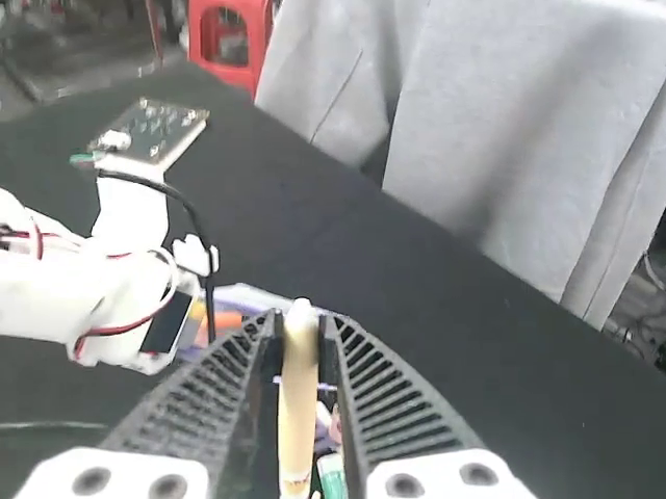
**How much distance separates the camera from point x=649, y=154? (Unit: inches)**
19.0 inches

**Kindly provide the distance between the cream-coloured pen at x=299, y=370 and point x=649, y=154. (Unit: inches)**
19.8 inches

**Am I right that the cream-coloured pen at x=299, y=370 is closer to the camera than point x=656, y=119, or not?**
yes

